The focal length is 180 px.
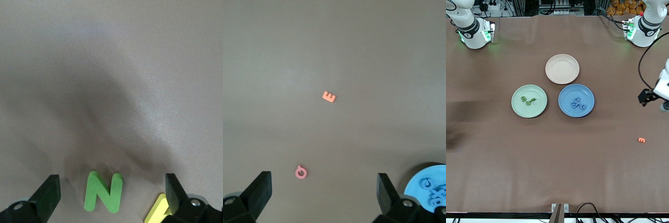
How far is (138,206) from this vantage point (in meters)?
0.158

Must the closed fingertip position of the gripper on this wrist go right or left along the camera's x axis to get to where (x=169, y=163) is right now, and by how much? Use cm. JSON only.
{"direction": "right", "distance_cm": 4.9}

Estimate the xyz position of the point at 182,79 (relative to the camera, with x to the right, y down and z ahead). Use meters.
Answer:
(0.061, -0.028, 0.150)

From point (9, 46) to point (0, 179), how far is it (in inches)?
4.28

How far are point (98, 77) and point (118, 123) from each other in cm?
4.2

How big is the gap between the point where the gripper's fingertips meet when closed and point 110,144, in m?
0.034

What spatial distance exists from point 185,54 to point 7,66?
14.6 centimetres

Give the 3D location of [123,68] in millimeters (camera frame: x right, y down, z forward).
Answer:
(10, -35, 149)

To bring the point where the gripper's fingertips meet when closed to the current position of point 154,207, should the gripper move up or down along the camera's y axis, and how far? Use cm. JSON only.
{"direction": "down", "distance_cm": 2.5}

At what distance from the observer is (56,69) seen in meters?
0.149

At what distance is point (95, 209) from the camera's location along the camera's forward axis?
0.520 feet

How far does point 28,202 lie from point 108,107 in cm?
8.6

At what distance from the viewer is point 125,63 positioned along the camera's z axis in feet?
0.488

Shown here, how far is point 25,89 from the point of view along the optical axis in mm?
150

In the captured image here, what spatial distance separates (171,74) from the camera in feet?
0.491

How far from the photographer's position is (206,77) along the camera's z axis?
150 mm

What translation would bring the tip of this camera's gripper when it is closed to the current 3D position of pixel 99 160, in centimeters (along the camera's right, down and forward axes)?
(-1.2, -1.8, -0.9)

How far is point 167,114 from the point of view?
152 millimetres

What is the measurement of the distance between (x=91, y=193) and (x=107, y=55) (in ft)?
0.377

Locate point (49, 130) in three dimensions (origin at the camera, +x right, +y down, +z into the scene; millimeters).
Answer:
(-51, 16, 152)

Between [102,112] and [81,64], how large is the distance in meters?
0.044

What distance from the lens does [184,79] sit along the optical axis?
15.0 cm
